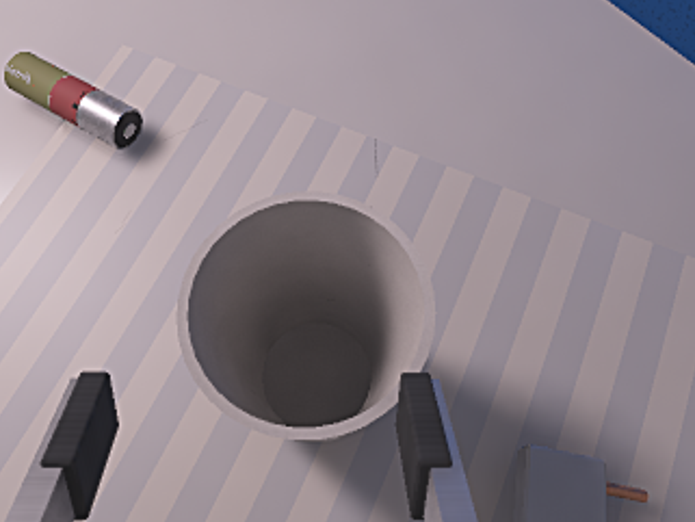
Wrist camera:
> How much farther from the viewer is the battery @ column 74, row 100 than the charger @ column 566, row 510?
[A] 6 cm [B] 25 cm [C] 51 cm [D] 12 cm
A
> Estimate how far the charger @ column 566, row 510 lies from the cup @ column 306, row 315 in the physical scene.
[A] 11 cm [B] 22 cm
A
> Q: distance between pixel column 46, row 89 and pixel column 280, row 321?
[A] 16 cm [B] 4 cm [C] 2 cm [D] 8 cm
A
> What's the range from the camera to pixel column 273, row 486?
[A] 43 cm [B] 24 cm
B
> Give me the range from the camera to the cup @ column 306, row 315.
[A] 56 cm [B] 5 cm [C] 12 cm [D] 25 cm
D
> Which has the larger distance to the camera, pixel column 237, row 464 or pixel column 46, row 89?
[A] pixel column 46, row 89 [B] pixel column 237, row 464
A
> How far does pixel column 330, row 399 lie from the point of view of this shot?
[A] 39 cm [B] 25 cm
B
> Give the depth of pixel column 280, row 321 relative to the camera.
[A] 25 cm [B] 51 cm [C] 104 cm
A
